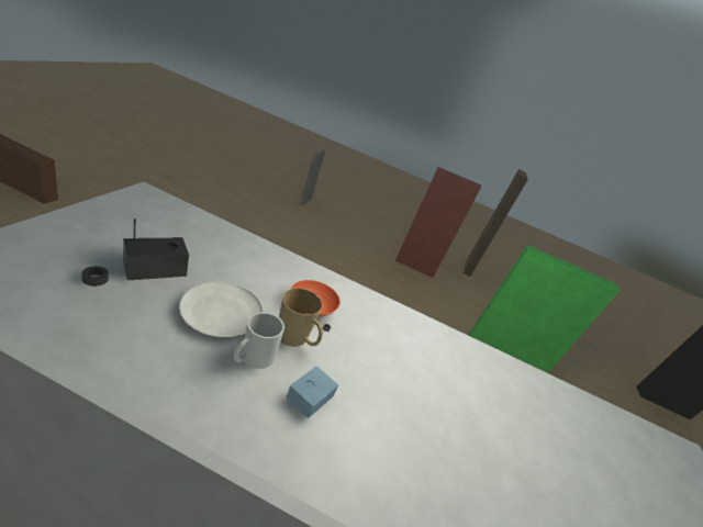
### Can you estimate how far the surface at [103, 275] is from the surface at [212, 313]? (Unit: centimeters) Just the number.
25.9

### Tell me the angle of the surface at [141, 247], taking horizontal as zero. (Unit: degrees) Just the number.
0

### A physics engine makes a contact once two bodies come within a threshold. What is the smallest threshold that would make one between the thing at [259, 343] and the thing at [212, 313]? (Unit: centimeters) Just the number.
1.7

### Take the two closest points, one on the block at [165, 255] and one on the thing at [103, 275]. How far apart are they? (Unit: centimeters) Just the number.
3.5

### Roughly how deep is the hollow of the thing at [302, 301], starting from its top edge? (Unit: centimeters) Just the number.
10.7

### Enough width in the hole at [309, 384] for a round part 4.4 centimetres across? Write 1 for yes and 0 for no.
0

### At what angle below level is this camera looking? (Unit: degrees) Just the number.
31

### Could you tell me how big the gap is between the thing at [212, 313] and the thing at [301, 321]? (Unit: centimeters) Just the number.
3.8

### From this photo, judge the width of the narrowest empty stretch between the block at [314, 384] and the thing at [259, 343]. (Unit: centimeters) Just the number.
8.0

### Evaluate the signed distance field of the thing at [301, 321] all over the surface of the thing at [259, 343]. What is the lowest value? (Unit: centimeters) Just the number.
2.5

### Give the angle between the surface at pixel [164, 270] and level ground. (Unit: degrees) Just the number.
90

